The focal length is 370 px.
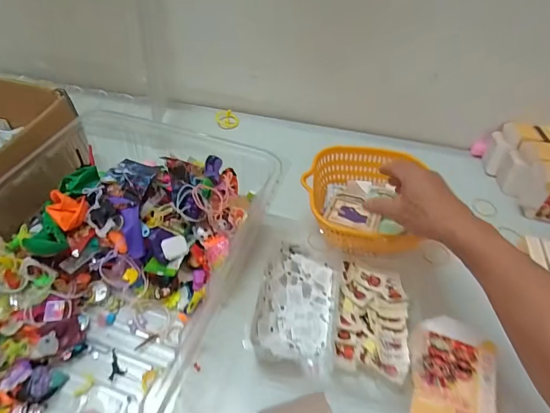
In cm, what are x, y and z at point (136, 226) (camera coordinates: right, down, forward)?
(-19.1, 2.8, 51.4)

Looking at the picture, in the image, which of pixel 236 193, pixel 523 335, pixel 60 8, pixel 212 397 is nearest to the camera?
pixel 523 335

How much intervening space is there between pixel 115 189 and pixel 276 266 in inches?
10.05

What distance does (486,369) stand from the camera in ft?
1.42

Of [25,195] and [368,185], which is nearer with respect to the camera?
[25,195]

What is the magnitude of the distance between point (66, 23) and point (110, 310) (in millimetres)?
656

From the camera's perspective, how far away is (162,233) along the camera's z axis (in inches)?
20.30

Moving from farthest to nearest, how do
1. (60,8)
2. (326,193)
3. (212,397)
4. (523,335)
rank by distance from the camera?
1. (60,8)
2. (326,193)
3. (212,397)
4. (523,335)

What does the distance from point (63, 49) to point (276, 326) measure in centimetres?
79.3

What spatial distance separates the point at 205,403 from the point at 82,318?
0.20 m

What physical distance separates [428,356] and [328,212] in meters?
0.27

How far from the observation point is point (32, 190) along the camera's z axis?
0.53m

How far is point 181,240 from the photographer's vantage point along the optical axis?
20.48 inches

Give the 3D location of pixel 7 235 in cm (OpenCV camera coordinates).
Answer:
(-35.6, 3.9, 49.7)

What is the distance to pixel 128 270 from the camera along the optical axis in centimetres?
52.3

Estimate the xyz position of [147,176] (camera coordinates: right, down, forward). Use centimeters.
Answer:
(-17.8, -4.2, 52.1)

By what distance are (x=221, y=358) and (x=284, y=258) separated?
0.531 feet

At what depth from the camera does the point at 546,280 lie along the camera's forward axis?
326mm

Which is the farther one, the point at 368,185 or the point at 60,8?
the point at 60,8

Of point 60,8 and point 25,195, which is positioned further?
point 60,8

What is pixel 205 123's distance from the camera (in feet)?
2.77

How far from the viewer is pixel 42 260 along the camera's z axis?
18.97 inches

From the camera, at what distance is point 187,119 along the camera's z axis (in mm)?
835
